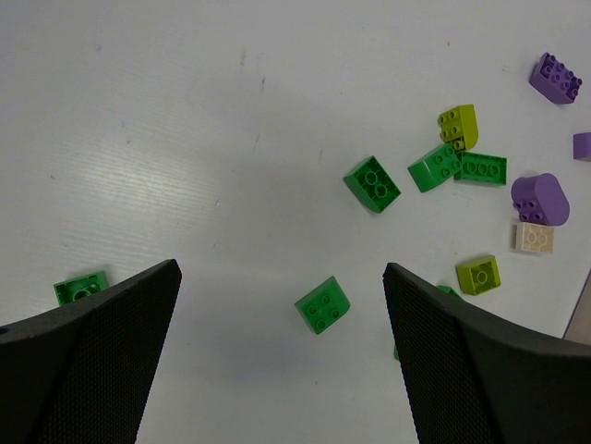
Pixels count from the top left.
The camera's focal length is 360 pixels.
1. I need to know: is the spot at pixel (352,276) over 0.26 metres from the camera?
Yes
